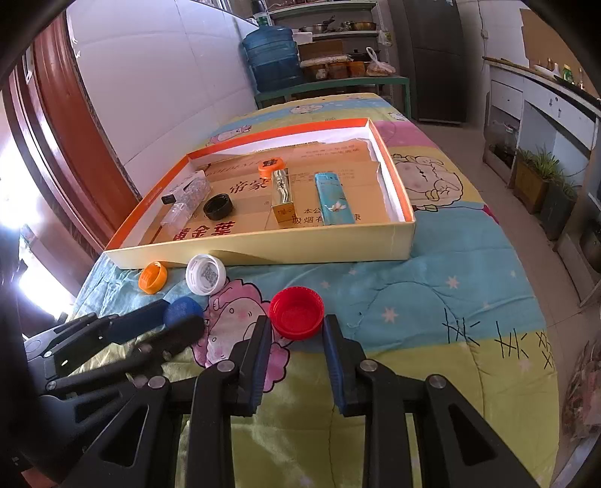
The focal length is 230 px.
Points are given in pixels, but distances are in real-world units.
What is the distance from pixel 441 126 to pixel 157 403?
8.024 ft

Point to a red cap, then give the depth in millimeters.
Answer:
[297,314], 127 millimeters

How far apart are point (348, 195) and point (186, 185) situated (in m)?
0.215

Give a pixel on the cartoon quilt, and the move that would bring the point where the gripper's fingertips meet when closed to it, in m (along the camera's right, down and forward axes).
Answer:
(432, 293), offset (0.083, -0.017, -0.004)

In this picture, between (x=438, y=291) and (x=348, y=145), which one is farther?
(x=348, y=145)

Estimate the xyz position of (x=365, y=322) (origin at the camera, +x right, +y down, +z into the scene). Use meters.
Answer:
(0.039, 0.034, 0.125)

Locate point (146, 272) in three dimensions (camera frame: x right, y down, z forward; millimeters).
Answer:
(-145, 10, 186)

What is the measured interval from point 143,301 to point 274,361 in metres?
0.140

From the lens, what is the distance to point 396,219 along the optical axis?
0.166 metres

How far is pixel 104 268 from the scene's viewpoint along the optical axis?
23.2 centimetres

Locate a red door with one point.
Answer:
(68, 124)

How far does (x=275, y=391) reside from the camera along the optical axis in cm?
10.9

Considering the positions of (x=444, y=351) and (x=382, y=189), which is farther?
(x=382, y=189)

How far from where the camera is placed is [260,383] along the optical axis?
0.265 feet

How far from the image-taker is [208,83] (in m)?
0.555

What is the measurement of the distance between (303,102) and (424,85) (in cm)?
174.8

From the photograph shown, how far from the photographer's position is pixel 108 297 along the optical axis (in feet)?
0.627

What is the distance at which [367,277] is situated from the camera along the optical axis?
14.4 centimetres

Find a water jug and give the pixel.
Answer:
(272, 56)

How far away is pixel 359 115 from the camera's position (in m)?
0.382

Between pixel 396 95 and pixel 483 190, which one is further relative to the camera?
pixel 396 95
